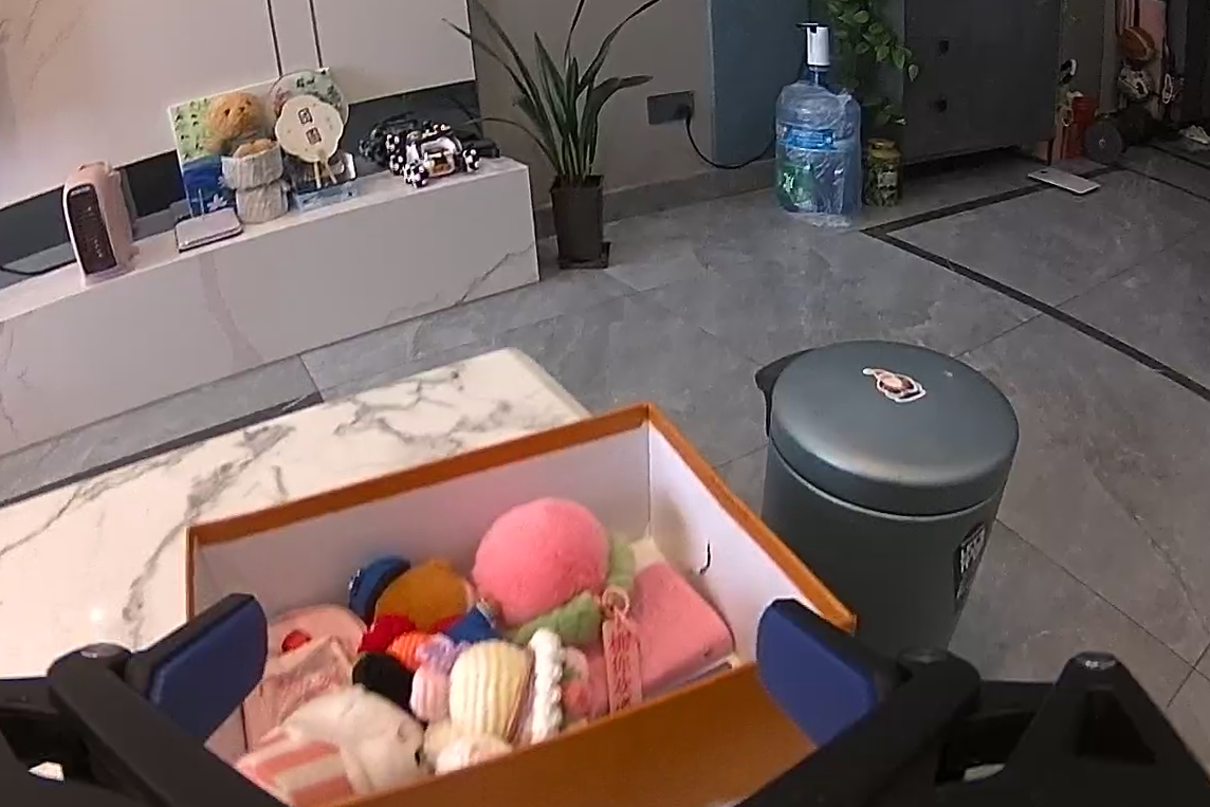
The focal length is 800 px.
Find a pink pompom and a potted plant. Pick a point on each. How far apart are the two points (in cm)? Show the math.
Pink pompom: at (543, 551), depth ≈ 43.5 cm
Potted plant: at (561, 97), depth ≈ 182.4 cm
Offset in the image plane ≈ 85.9 cm
Depth offset = 182.4 − 43.5 = 138.9 cm
Distance = √(offset in the image plane² + depth offset²) = √(85.9² + 138.9²) = 163.3 cm
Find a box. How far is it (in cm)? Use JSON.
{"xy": [708, 741], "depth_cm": 33.0}
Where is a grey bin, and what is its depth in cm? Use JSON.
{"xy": [890, 441], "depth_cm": 62.5}
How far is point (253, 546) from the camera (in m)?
0.44
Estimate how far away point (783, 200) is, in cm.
226.0
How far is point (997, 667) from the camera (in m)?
0.84
